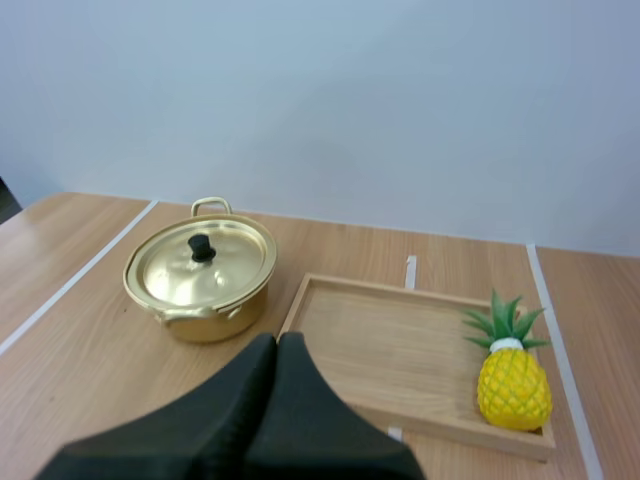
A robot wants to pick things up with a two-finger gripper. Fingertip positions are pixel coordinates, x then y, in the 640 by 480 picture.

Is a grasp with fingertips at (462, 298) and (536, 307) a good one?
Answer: No

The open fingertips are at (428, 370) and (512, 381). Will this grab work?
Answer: No

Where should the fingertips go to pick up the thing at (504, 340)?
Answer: [[465, 360], [566, 411]]

